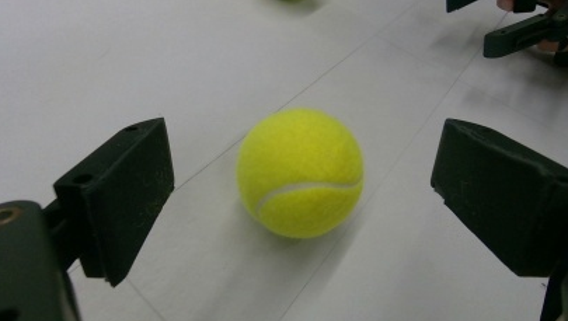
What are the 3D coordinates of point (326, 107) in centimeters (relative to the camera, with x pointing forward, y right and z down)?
(24.3, 3.3, -4.2)

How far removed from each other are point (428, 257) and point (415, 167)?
6.7 cm

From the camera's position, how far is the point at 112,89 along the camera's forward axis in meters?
0.22

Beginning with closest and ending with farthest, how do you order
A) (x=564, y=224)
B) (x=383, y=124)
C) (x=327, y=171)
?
(x=564, y=224), (x=327, y=171), (x=383, y=124)

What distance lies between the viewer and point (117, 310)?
0.14 metres

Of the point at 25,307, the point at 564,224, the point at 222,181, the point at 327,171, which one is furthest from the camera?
the point at 222,181

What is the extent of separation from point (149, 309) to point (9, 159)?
129 millimetres

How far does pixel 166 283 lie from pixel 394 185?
152 millimetres

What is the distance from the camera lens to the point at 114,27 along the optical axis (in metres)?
0.27

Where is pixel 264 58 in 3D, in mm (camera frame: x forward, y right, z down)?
(269, -17, -90)

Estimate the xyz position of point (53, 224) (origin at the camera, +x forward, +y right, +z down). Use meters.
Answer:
(0.063, -0.048, 0.013)

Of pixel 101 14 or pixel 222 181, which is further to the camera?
pixel 101 14

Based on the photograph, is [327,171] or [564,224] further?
[327,171]

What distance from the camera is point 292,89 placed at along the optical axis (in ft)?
0.82

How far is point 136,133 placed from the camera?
0.08 metres

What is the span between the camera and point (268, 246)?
0.17m

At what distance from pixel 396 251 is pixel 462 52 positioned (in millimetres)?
255

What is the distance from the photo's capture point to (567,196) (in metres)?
0.06

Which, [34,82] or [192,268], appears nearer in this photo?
[192,268]

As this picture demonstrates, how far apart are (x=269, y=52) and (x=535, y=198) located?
244 mm

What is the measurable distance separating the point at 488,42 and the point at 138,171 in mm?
286

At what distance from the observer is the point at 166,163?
93mm

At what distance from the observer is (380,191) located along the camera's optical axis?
20.3cm
